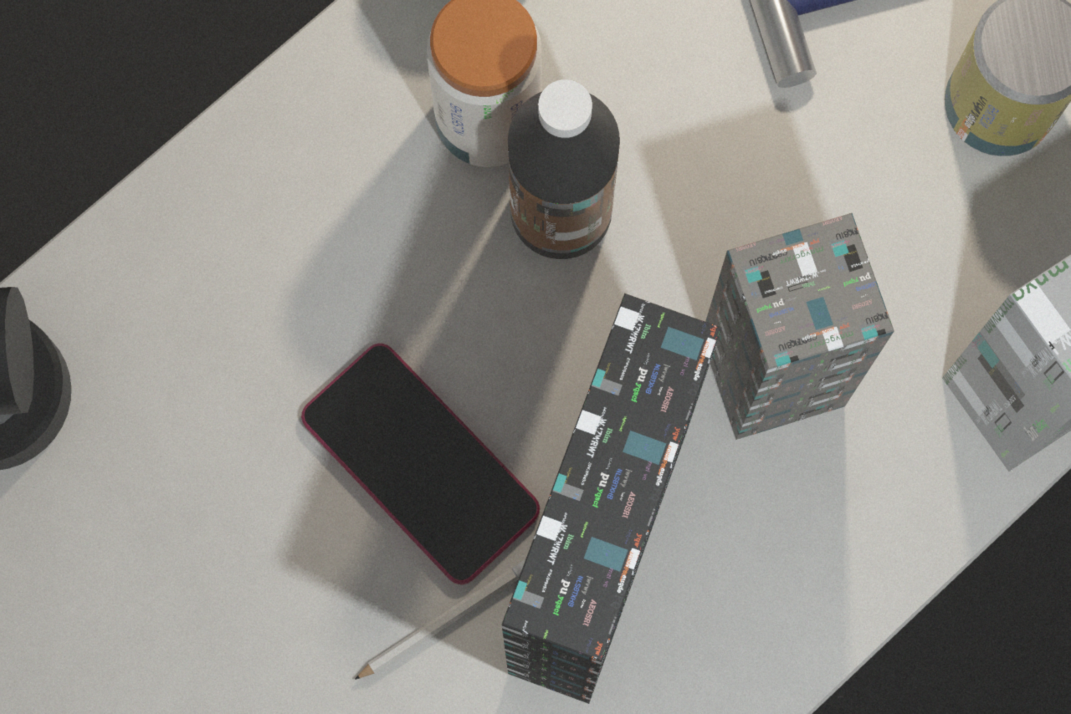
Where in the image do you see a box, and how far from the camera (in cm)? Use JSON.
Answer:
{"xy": [606, 497], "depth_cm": 114.1}

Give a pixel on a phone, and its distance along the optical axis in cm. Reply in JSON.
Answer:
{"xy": [421, 463], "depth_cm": 142.2}

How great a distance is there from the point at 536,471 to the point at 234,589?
203 mm

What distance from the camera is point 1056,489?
2304 mm

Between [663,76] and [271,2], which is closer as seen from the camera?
[663,76]

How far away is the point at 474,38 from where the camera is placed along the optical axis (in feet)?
4.395

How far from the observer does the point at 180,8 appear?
7.947 feet

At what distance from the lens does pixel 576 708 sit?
1396 millimetres

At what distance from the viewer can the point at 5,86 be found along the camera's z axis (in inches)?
94.59

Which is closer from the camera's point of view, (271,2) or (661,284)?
(661,284)

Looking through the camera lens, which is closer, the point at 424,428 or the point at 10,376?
the point at 10,376

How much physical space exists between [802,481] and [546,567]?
33.8 cm

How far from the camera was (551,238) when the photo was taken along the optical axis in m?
1.415

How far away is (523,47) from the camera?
4.391 feet

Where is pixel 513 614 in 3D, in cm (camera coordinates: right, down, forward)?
(-1.1, 12.9, 112.8)

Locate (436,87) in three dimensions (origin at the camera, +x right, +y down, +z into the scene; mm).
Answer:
(-60, -163, 1368)

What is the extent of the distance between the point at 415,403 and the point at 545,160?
0.683 ft

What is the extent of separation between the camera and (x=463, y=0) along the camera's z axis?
1345 mm

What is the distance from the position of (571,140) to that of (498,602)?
0.306 metres
